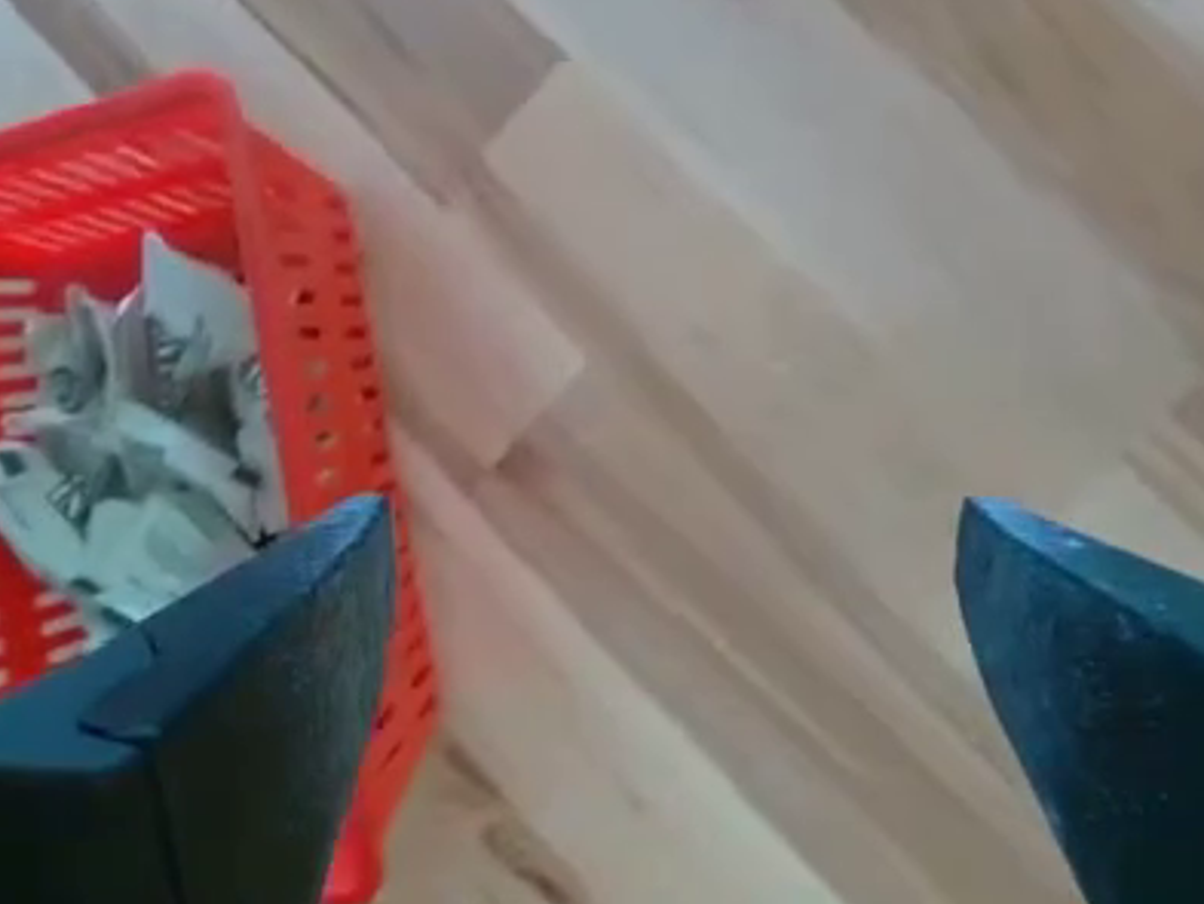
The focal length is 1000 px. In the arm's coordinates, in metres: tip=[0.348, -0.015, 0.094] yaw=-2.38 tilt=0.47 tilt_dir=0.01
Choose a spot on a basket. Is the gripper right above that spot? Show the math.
Basket: pixel (59, 363)
Spot straight below the gripper: (821, 434)
Gap right in the picture ≈ -0.175 m
Gap up in the picture ≈ 0.015 m
Picture right, in the arm's axes = (cos(yaw), sin(yaw)) = (cos(-2.38), sin(-2.38)) = (-0.724, -0.690)
Picture up, in the arm's axes = (-sin(yaw), cos(yaw)) = (0.690, -0.724)
Move = gap right * picture right + gap up * picture up = -0.175 * (-0.724, -0.690) + 0.015 * (0.690, -0.724) = (0.137, 0.110) m
New position = tip + move = (0.348, -0.015) + (0.137, 0.110) = (0.485, 0.095) m
Distance to move = sqrt(0.137^2 + 0.110^2) = 0.176 m
Lined up (within 0.02 m)? 0.176 >= 0.02, so no
